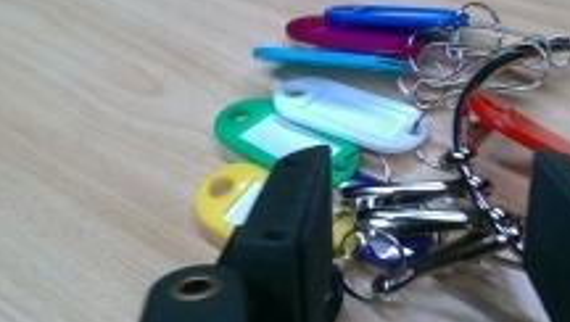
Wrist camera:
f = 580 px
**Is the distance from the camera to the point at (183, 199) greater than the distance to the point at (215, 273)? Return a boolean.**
true

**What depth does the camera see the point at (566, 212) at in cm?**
About 7.9 centimeters from the camera.

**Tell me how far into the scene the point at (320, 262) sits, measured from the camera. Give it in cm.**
Around 8.6 centimeters.

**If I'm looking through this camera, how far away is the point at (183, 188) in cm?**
Looks like 16.7 centimeters.

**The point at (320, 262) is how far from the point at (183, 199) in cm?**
8.6 centimeters

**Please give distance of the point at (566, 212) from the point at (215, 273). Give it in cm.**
5.1 centimeters

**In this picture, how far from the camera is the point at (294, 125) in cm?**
It's about 16.7 centimeters away.

